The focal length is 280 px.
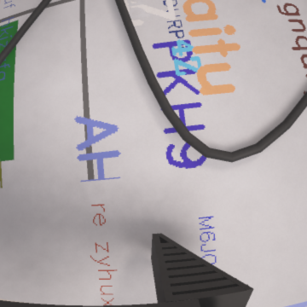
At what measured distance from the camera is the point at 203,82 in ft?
0.51

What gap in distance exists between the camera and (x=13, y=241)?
0.506ft

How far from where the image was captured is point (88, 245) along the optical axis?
0.15 m

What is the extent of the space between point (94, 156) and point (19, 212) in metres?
0.06

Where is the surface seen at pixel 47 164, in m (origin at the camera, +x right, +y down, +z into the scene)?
(-0.064, 0.006, 0.158)

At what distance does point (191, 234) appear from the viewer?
14.7 centimetres

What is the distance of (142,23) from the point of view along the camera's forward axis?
16.3 cm

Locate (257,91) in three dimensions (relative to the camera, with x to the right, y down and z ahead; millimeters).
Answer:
(61, -36, 153)

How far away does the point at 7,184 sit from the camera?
0.520 feet

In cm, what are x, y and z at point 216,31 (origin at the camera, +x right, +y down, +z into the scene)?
(4.0, -7.6, 15.9)

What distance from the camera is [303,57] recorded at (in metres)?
0.15

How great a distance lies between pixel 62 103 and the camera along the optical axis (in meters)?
0.16

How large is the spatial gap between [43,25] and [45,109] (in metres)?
0.07

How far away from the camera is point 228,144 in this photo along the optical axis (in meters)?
0.15
